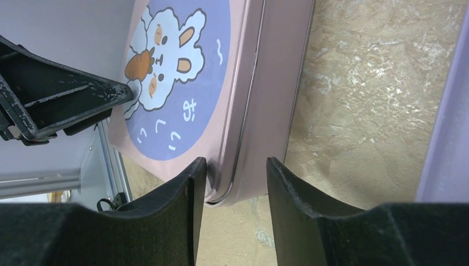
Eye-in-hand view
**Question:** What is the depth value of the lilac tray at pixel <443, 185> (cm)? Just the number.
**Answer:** 12.0

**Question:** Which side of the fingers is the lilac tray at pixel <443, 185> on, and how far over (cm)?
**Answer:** 10.5 right

